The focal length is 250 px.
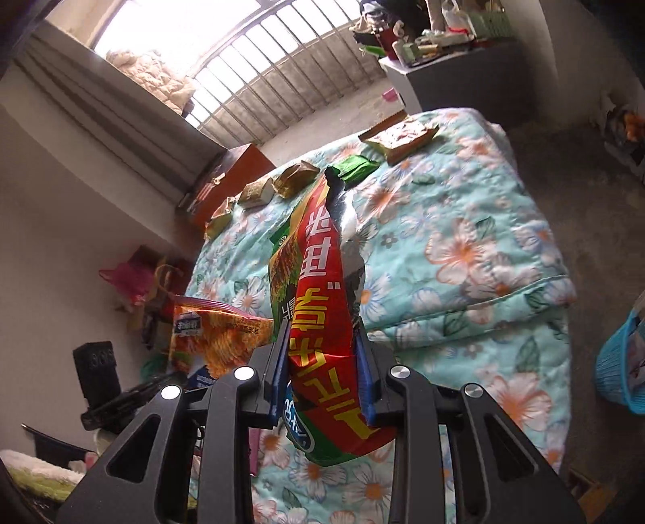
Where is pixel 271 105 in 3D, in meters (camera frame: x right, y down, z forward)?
(-0.454, -1.499, 1.948)

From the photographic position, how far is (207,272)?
18.44 inches

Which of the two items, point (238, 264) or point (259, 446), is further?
point (238, 264)

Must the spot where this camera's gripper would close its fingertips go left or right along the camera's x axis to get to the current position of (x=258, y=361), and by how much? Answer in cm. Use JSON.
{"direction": "left", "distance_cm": 2.6}

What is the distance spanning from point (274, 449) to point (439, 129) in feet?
1.546

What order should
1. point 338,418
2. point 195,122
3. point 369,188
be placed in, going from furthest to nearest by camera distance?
1. point 195,122
2. point 369,188
3. point 338,418

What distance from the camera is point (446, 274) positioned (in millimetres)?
202

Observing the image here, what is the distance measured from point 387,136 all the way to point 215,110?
2.327m

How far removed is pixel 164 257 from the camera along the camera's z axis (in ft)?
4.293

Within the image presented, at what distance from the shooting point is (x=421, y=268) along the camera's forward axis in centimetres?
21.9

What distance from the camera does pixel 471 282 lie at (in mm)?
184

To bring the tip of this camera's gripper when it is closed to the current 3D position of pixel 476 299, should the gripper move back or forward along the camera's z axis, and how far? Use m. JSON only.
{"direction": "forward", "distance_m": 0.049}

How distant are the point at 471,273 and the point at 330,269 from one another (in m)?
0.145

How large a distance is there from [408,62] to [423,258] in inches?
35.96

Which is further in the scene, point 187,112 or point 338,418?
point 187,112

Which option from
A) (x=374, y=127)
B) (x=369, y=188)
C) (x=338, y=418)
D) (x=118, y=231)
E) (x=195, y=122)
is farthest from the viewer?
(x=195, y=122)

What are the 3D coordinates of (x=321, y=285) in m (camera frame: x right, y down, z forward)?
(0.001, 0.009, 0.113)

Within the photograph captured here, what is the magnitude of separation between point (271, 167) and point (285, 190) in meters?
0.793

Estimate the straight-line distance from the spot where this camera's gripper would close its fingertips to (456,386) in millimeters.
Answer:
131

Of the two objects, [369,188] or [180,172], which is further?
[180,172]

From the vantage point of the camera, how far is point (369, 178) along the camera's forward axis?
0.320 m

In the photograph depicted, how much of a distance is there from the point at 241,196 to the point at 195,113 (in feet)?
7.267

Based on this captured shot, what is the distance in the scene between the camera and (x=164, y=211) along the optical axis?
4.117ft

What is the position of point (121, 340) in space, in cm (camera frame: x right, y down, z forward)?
(-131.2, 49.8, 120.2)

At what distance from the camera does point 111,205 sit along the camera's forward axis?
3.111ft

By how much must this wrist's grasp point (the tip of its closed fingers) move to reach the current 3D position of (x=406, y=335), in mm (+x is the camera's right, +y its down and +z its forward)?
(74, 25, 72)

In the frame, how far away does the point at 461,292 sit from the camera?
0.610 feet
